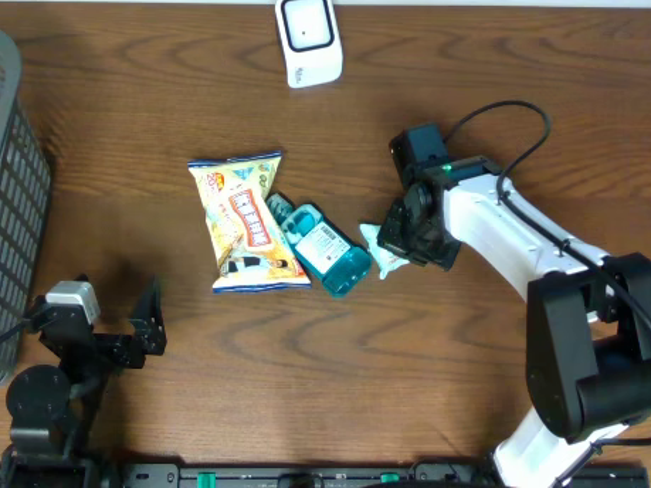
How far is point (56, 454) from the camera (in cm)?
60.8
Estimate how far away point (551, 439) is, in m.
0.555
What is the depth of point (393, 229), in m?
0.838
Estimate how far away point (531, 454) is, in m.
0.612
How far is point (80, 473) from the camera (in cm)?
63.0
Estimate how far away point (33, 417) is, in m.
0.576
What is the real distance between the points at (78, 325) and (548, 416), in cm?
46.5
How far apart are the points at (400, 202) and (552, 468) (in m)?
0.373
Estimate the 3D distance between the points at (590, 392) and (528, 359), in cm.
5.4
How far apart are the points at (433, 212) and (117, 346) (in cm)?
36.2
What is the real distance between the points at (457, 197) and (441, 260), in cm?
21.5
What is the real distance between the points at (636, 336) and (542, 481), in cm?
20.3
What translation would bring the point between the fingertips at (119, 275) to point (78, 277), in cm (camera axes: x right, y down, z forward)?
-4.8, 0.2, -0.1
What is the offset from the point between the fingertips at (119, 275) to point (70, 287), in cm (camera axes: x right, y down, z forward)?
-5.4, 1.2, -1.6
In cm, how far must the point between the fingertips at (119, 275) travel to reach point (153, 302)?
5.8
